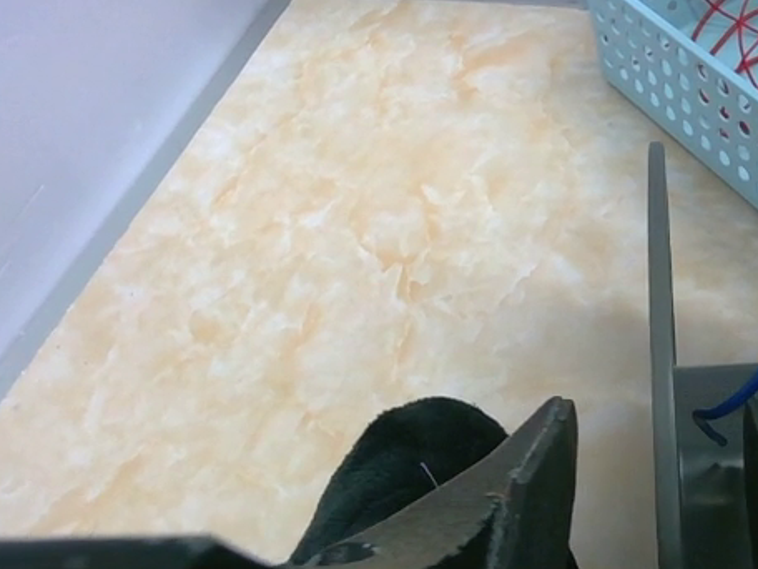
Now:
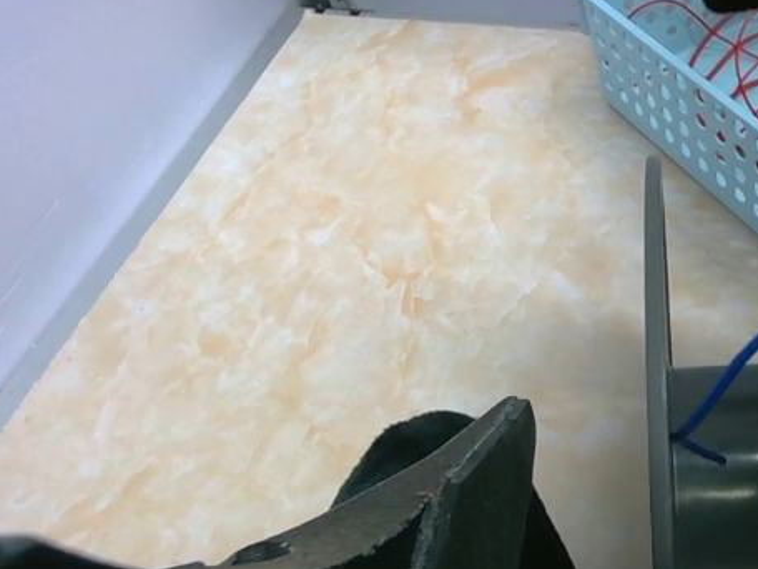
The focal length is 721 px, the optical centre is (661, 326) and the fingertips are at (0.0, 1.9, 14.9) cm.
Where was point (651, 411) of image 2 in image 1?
[656, 396]
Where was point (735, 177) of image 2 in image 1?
[739, 155]
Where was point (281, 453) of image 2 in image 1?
[275, 441]
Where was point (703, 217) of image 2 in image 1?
[706, 196]
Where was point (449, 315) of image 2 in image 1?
[446, 298]
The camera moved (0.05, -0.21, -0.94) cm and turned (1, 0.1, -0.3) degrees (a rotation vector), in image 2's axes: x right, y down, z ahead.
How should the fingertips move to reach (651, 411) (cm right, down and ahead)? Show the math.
Match in image 1: (656, 396)
Lens distortion: small
Corrected for the turn = (656, 396) rotated by (-1, -0.1, 0.3) degrees = (654, 409)
Disparity in x = 654 - 651 = 3 px, too small to triangulate
Depth by eye: about 14.7 cm
Right of the camera = (x - centre x) * depth / focal length = (651 - 661) * 14.7 / 721 = -0.2 cm
Down from the camera = (y - centre y) * depth / focal length = (411 - 326) * 14.7 / 721 = 1.7 cm
Offset = (right, down, depth) - fingertips = (-0.2, 1.7, 14.7) - (0.0, 1.9, 14.9) = (-0.2, -0.2, -0.2) cm
Between the fingers? yes
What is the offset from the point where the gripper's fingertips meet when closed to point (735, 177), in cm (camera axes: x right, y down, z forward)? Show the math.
Match in image 1: (739, 155)
Lens distortion: small
Corrected for the turn = (739, 155) rotated by (-1, -0.1, 0.3) degrees = (738, 169)
Disparity in y = 169 - 177 = -8 px, too small to triangulate
Depth by eye: about 37.3 cm
Right of the camera = (x - centre x) * depth / focal length = (735 - 661) * 37.3 / 721 = 3.8 cm
Down from the camera = (y - centre y) * depth / focal length = (177 - 326) * 37.3 / 721 = -7.7 cm
Offset = (right, down, depth) - fingertips = (3.8, -7.7, 37.3) - (0.0, 1.9, 14.9) = (3.8, -9.6, 22.4) cm
Between the fingers? no
